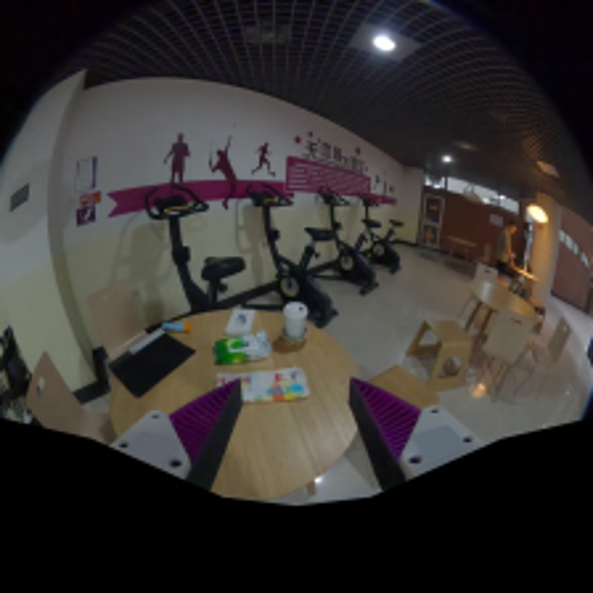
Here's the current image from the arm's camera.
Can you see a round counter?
Yes.
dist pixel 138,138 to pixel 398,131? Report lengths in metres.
Approximately 3.92 metres.
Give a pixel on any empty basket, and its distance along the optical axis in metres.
No empty basket visible.
